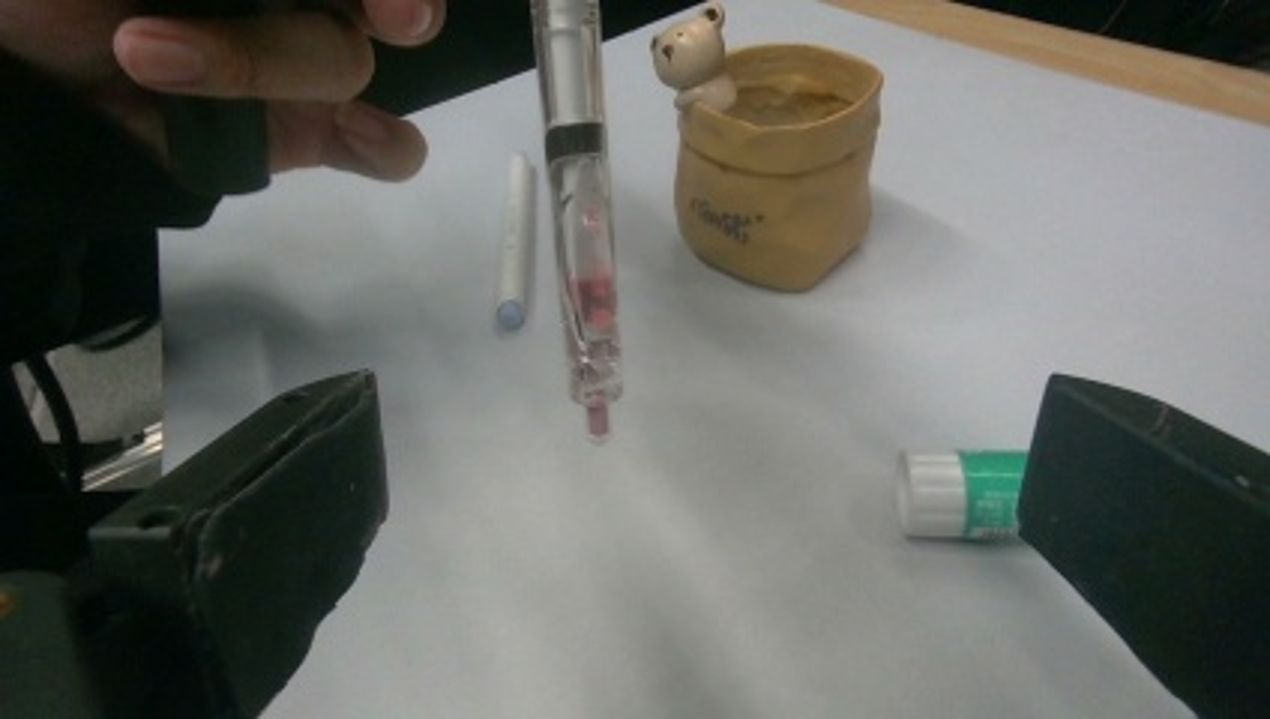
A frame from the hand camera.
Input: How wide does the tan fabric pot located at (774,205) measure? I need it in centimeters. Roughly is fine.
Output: 7 cm
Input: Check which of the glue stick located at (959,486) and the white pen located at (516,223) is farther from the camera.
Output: the white pen
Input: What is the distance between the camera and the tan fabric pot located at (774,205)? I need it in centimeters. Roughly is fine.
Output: 25 cm
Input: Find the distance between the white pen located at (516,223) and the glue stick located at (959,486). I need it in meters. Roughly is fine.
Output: 0.24 m
